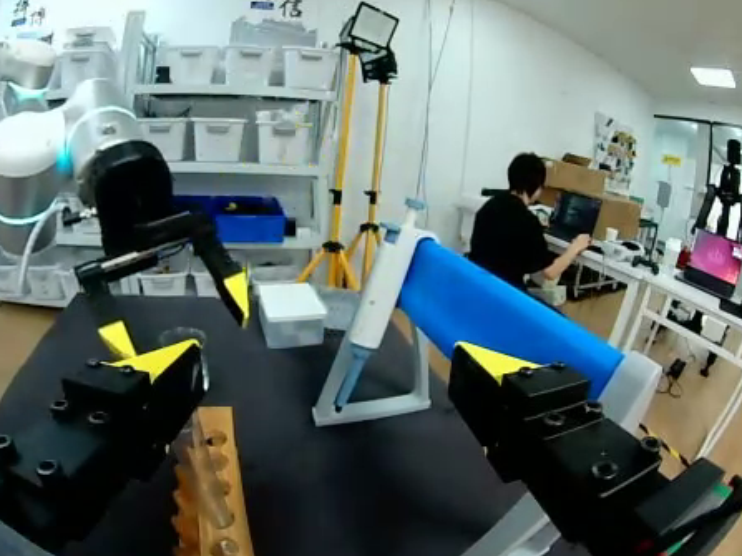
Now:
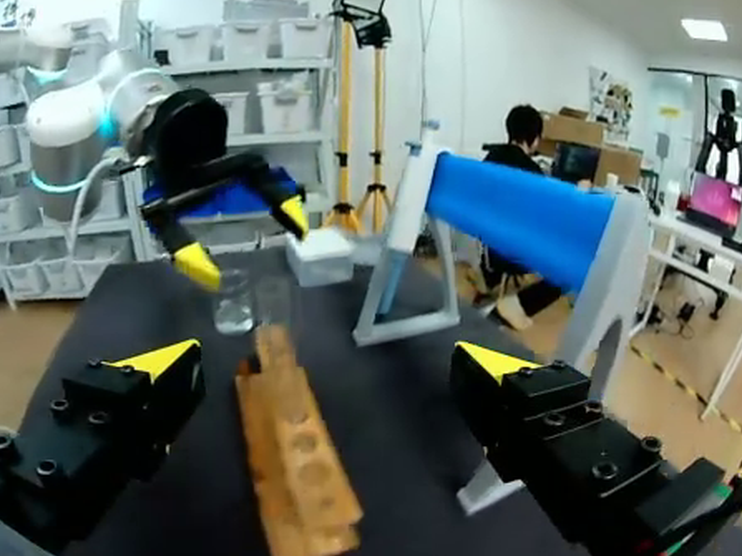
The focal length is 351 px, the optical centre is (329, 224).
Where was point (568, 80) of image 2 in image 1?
[573, 125]
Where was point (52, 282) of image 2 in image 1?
[33, 289]
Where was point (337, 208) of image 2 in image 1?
[327, 246]
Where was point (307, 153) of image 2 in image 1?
[303, 186]
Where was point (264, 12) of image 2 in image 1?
[271, 37]
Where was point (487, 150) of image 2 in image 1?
[486, 196]
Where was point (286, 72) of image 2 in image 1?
[287, 101]
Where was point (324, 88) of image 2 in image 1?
[324, 121]
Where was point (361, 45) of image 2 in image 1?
[365, 79]
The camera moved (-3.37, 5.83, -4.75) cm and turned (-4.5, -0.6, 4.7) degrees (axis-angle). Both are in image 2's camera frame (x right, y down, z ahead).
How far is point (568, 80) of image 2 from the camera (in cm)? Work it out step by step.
Same point in image 1: (573, 125)
Lens distortion: too large to triangulate
Depth by eye ≈ 291.5 cm
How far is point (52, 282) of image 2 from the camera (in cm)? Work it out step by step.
Same point in image 1: (33, 289)
Lens distortion: too large to triangulate
Depth by eye ≈ 167.4 cm
